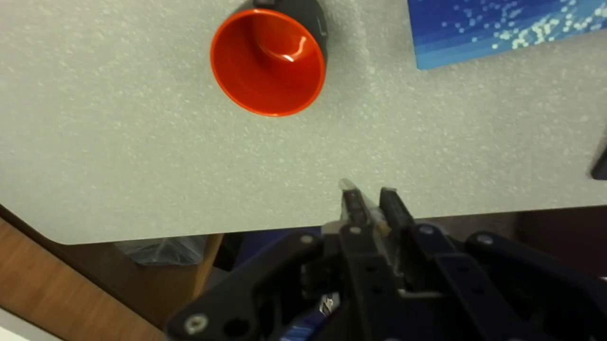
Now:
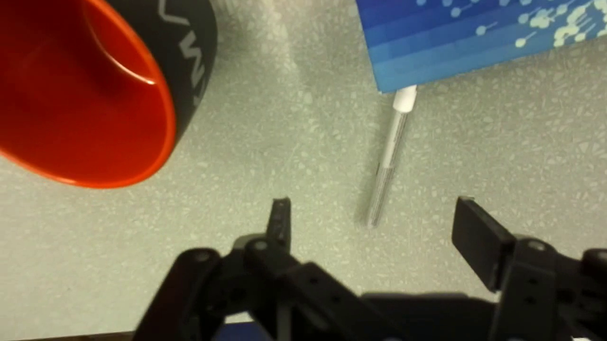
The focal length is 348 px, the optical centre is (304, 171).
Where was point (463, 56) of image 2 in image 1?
[464, 52]
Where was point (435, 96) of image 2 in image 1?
[449, 71]
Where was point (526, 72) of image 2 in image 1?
[505, 58]
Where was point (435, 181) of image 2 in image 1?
[447, 125]
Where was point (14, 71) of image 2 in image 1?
[231, 55]
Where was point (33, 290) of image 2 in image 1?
[157, 199]
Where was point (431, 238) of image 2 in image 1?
[442, 164]
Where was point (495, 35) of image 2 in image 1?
[481, 42]
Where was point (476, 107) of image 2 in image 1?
[474, 79]
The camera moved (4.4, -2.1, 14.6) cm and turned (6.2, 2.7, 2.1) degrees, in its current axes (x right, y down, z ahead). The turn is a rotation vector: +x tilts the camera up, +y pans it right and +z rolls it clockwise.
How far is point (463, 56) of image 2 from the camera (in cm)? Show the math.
Match in image 1: (464, 52)
Lens distortion: small
With the camera's turn undone = (464, 52) rotated by (-6.2, -2.7, -2.1) degrees = (436, 89)
Parallax in y = 89 - 56 = 33 px
Pixels from centre = 89 - 171 = -82 px
Depth = (focal length * move down - pixels from centre * move ahead) / parallax = (348 * (-2.1) - (-82) * 14.6) / 33 = (-730.8 - (-1197.2)) / 33 = 466.4 / 33 = 14.1 cm
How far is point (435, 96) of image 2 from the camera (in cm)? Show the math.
Match in image 1: (449, 71)
Lens distortion: small
With the camera's turn undone = (449, 71) rotated by (-6.2, -2.7, -2.1) degrees = (424, 107)
Parallax in x = 424 - 435 = -11 px
Pixels from centre = 424 - 304 = 120 px
Depth = (focal length * move right - pixels from centre * move ahead) / parallax = (348 * 4.4 - 120 * 14.6) / (-11) = (1531.2 - 1752) / (-11) = -220.8 / (-11) = 20.1 cm
